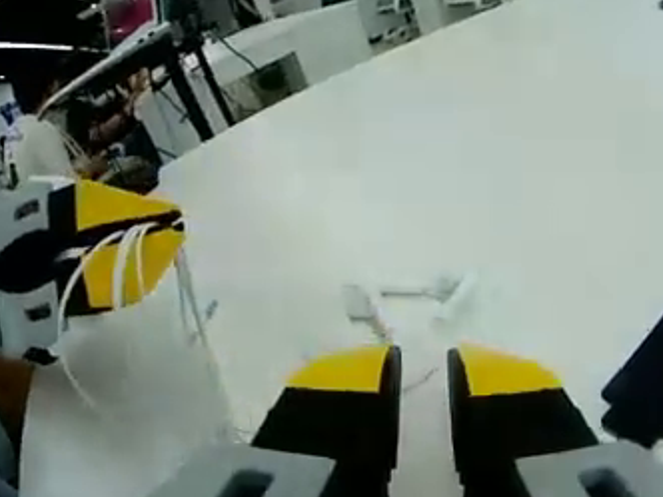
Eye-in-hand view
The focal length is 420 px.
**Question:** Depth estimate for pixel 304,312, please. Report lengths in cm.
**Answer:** 21 centimetres

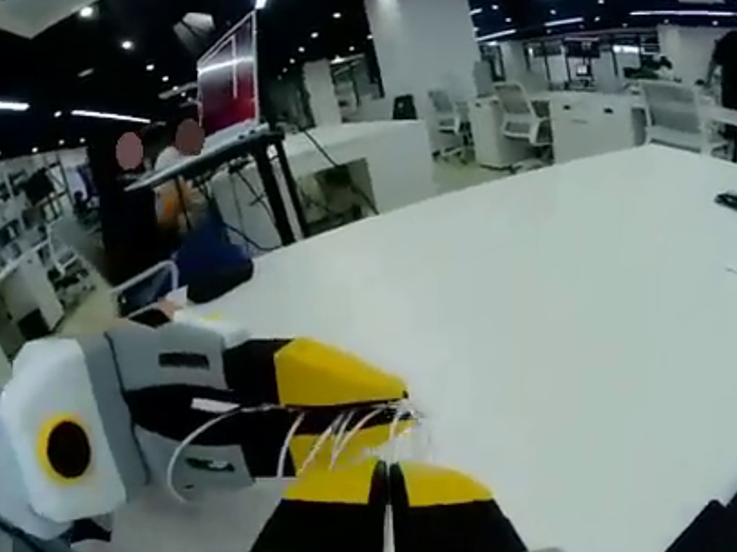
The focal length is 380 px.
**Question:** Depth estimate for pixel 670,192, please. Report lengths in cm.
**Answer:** 45 centimetres

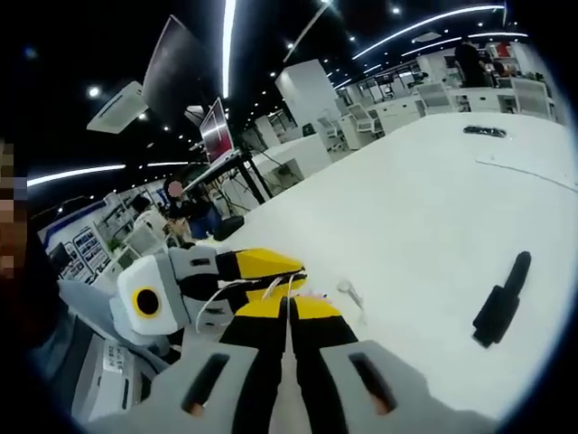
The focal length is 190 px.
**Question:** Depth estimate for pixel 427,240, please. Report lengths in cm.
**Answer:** 17 centimetres

